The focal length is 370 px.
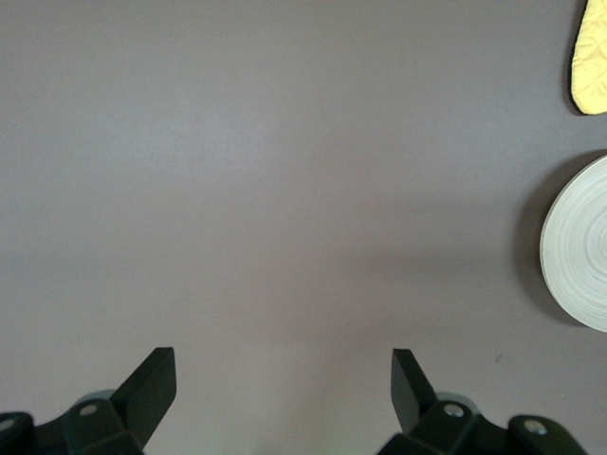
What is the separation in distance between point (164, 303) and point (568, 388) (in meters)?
0.73

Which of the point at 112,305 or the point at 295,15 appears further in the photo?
the point at 112,305

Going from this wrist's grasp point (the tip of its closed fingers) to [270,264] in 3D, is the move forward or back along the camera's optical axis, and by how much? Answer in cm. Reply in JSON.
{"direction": "forward", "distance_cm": 45.6}

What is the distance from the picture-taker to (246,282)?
62.7 centimetres

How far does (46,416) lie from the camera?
0.68m

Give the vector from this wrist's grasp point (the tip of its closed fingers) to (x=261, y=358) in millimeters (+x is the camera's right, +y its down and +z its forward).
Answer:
(-70, 164, 488)

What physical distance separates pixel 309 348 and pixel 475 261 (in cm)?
32.1

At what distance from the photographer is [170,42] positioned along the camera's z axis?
1.849 ft

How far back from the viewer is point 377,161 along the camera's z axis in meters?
0.59

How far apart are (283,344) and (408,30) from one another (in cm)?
54.9

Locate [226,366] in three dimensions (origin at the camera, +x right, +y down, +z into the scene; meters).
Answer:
(-0.144, 0.241, 0.656)

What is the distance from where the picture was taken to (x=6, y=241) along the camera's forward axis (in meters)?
0.62

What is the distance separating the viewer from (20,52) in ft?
1.87

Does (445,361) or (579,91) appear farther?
(445,361)

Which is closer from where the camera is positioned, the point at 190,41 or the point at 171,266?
the point at 190,41

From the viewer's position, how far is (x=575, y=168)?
0.59 m

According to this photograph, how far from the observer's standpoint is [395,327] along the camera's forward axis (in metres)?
0.64

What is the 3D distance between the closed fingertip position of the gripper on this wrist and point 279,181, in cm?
45.6

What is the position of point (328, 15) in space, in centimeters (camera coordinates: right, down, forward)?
(3.3, -32.7, 55.3)

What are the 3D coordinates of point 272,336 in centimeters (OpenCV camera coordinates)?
(-5.9, 18.5, 64.4)

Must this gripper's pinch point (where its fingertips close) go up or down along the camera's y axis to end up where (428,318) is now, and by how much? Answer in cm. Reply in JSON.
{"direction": "down", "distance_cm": 8.9}

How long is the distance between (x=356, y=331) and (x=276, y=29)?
0.51 m

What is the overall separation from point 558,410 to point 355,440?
0.37 metres

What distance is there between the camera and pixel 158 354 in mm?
146

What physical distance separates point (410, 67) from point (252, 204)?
12.83 inches
